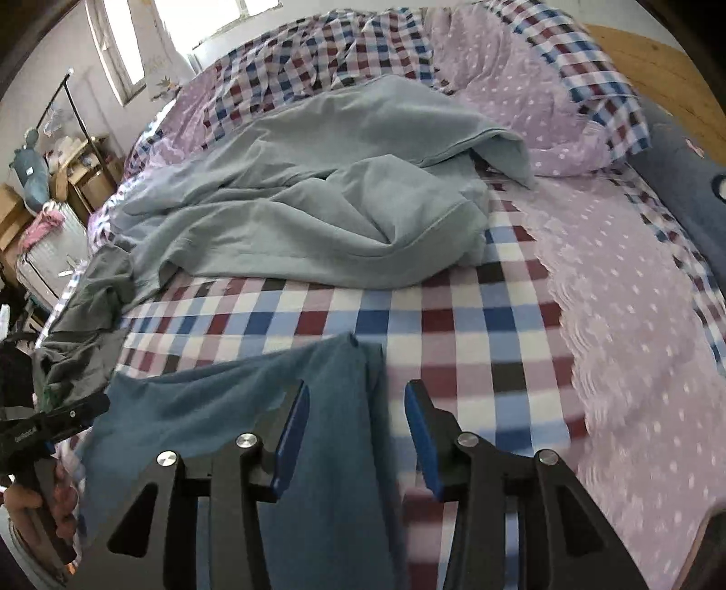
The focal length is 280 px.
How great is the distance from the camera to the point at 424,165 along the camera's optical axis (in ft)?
1.101

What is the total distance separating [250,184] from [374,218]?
0.826ft

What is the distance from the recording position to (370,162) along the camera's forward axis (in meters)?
0.291

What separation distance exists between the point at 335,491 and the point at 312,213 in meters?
0.259

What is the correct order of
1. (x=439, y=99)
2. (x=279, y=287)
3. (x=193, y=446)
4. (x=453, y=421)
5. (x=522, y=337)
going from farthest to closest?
1. (x=439, y=99)
2. (x=279, y=287)
3. (x=522, y=337)
4. (x=193, y=446)
5. (x=453, y=421)

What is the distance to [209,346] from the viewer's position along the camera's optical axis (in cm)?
23.4

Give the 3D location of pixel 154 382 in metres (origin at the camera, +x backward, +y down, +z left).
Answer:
(-0.204, 0.063, 0.189)

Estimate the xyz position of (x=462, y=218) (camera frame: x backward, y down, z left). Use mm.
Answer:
(-203, -77, -83)

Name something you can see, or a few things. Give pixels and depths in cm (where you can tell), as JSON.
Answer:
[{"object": "lilac dotted pillow", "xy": [535, 91]}, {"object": "laundry basket", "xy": [50, 245]}, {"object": "crumpled light grey-blue garment", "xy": [318, 204], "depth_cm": 28.4}]

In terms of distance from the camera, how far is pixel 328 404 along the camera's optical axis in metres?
0.154

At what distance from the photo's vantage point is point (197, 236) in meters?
0.318

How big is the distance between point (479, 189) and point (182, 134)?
2.393 ft

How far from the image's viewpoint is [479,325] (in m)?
0.196

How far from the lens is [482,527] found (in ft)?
0.144

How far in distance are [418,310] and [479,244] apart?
8.4 centimetres

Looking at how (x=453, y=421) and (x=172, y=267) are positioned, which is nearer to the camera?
(x=453, y=421)

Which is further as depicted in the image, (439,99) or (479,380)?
(439,99)

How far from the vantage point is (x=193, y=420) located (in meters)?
0.169
